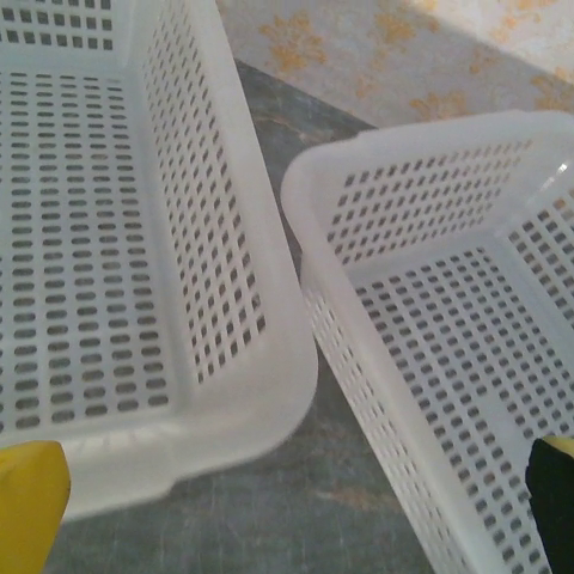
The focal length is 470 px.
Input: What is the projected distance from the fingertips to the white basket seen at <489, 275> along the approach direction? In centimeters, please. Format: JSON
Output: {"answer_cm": 27.2}
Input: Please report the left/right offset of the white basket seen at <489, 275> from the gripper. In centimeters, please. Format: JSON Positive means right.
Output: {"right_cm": 15.4}
